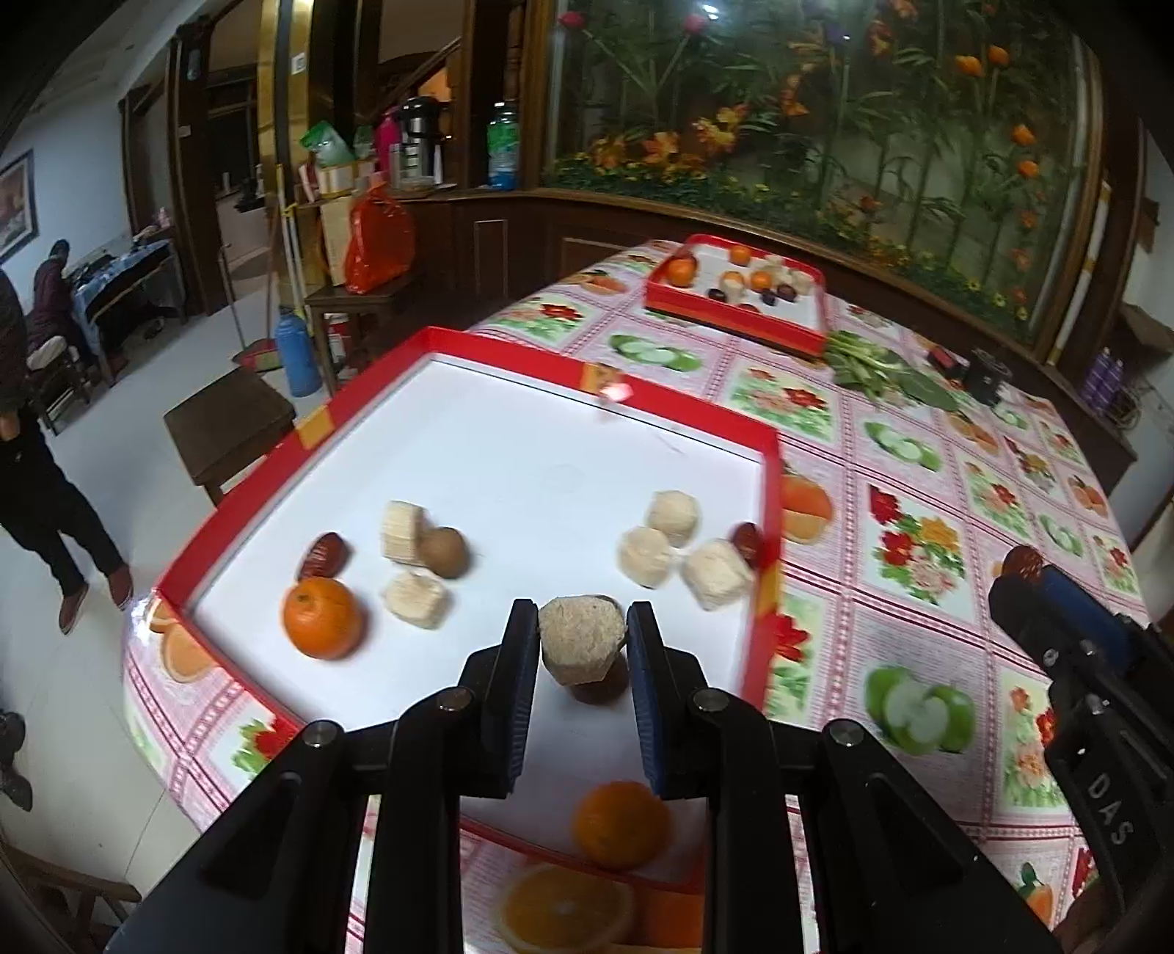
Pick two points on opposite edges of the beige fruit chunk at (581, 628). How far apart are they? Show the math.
Actual size: about 2.5 cm
Edge pixels: (579, 595), (587, 684)
Apparent size = sqrt((587 - 579)^2 + (684 - 595)^2) = 89 px
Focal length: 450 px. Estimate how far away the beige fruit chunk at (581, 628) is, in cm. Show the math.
Distance = focal length * actual size / apparent size = 450 * 2.5 / 89 = 12.6 cm
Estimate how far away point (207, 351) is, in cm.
180.0
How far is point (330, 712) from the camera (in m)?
0.138
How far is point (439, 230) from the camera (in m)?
1.147
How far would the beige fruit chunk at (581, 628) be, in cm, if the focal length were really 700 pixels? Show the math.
Distance = focal length * actual size / apparent size = 700 * 2.5 / 89 = 19.7 cm
